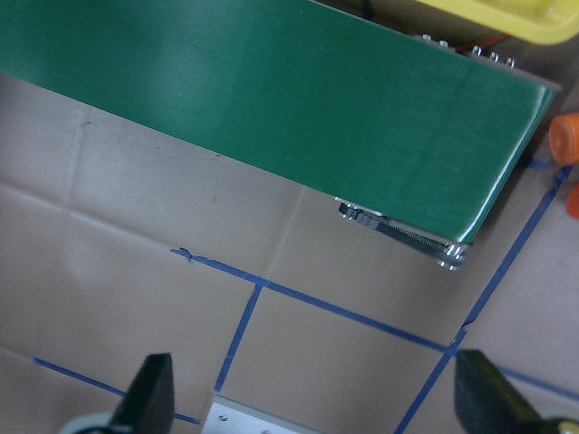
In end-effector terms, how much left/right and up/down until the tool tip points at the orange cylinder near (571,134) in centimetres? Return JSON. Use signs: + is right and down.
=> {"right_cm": 24.5, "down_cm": -8.2}
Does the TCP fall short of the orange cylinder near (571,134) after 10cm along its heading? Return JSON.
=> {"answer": true}
